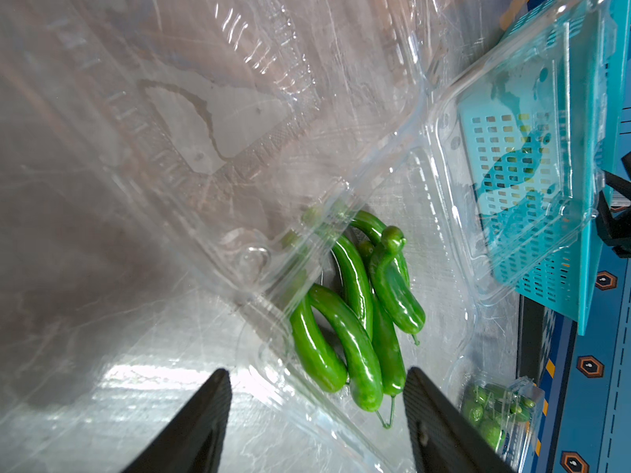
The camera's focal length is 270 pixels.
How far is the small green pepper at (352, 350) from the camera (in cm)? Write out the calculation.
Actual size: about 7.6 cm
Endpoints: (324, 287), (378, 408)
Size in the image = sqrt((378 - 324)^2 + (408 - 287)^2) = 133 px
Depth = focal length * actual size / size in the image = 270 * 7.6 / 133 = 15.4 cm
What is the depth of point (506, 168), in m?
0.272
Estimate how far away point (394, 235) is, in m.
0.164
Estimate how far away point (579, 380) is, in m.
0.603
